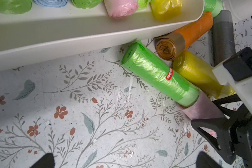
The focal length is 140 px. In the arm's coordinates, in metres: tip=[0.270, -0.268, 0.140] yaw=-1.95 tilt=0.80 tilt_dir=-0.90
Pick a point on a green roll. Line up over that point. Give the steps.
Green roll: at (159, 77)
Where the gripper would land: (84, 134)
Gap right in the picture ≈ 0.104 m
Gap up in the picture ≈ 0.078 m
Picture right, in the arm's axes = (cos(yaw), sin(yaw)) = (cos(-1.95), sin(-1.95)) = (-0.370, -0.929)
Picture up, in the arm's axes = (-sin(yaw), cos(yaw)) = (0.929, -0.370)
Move = gap right × picture right + gap up × picture up = 0.104 × (-0.370, -0.929) + 0.078 × (0.929, -0.370) = (0.034, -0.125) m
Goal = tip + move = (0.270, -0.268) + (0.034, -0.125) = (0.304, -0.393) m
Length of the move = √(0.034² + (-0.125)²) = 0.130 m
Lined up already (within 0.02 m)? 0.130 ≥ 0.02, so no
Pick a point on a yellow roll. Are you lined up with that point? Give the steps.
Yellow roll: at (198, 74)
Where the gripper would land: (84, 134)
Gap right in the picture ≈ 0.194 m
Gap up in the picture ≈ 0.090 m
Picture right, in the arm's axes = (cos(yaw), sin(yaw)) = (cos(-1.95), sin(-1.95)) = (-0.370, -0.929)
Picture up, in the arm's axes = (-sin(yaw), cos(yaw)) = (0.929, -0.370)
Move = gap right × picture right + gap up × picture up = 0.194 × (-0.370, -0.929) + 0.090 × (0.929, -0.370) = (0.012, -0.214) m
Goal = tip + move = (0.270, -0.268) + (0.012, -0.214) = (0.282, -0.482) m
Length of the move = √(0.012² + (-0.214)²) = 0.214 m
Lined up (within 0.02 m)? 0.214 ≥ 0.02, so no
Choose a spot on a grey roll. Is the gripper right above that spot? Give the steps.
Grey roll: at (222, 37)
Where the gripper would land: (84, 134)
Gap right in the picture ≈ 0.307 m
Gap up in the picture ≈ 0.188 m
Picture right, in the arm's axes = (cos(yaw), sin(yaw)) = (cos(-1.95), sin(-1.95)) = (-0.370, -0.929)
Picture up, in the arm's axes = (-sin(yaw), cos(yaw)) = (0.929, -0.370)
Move = gap right × picture right + gap up × picture up = 0.307 × (-0.370, -0.929) + 0.188 × (0.929, -0.370) = (0.061, -0.355) m
Goal = tip + move = (0.270, -0.268) + (0.061, -0.355) = (0.331, -0.623) m
Length of the move = √(0.061² + (-0.355)²) = 0.360 m
Lined up (within 0.02 m)? 0.360 ≥ 0.02, so no
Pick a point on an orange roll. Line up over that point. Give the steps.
Orange roll: at (185, 37)
Where the gripper would land: (84, 134)
Gap right in the picture ≈ 0.162 m
Gap up in the picture ≈ 0.151 m
Picture right, in the arm's axes = (cos(yaw), sin(yaw)) = (cos(-1.95), sin(-1.95)) = (-0.370, -0.929)
Picture up, in the arm's axes = (-sin(yaw), cos(yaw)) = (0.929, -0.370)
Move = gap right × picture right + gap up × picture up = 0.162 × (-0.370, -0.929) + 0.151 × (0.929, -0.370) = (0.080, -0.206) m
Goal = tip + move = (0.270, -0.268) + (0.080, -0.206) = (0.350, -0.474) m
Length of the move = √(0.080² + (-0.206)²) = 0.221 m
Lined up already (within 0.02 m)? 0.221 ≥ 0.02, so no
